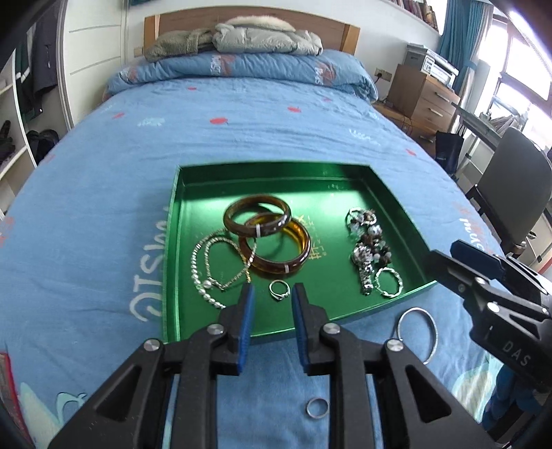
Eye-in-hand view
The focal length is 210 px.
### i need the depth for the spot at pixel (296, 116)
A rough figure will do. Write numbers in words.
Fifty-two centimetres.

### i need the depth for the spot at pixel (361, 394)
A rough figure will do. Write numbers in words.
Four centimetres.

### i need the depth for the spot at pixel (206, 116)
A rough figure will do. Write numbers in words.
Forty-five centimetres.

### i need the depth for the spot at pixel (316, 337)
A rough figure will do. Write numbers in words.
Seven centimetres.

